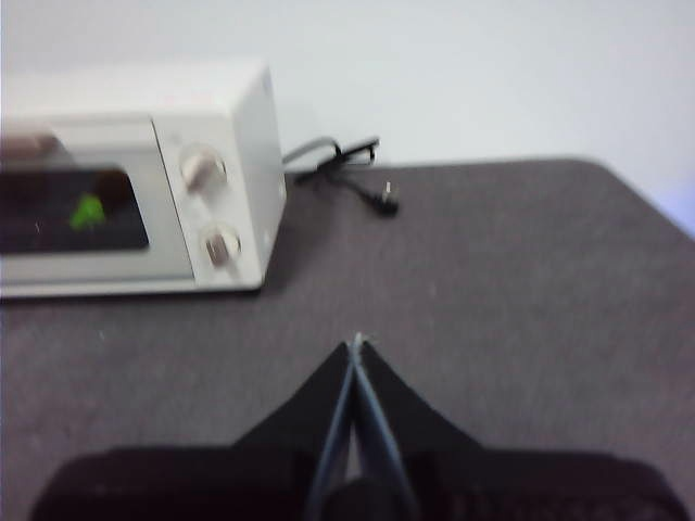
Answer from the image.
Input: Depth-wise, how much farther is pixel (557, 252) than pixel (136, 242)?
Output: 4.5in.
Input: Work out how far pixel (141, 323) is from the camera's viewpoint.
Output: 18.8in.
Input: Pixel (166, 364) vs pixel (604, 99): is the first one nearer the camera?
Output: Yes.
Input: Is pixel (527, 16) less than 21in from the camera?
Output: No.
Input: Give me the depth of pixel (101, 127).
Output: 15.5in.
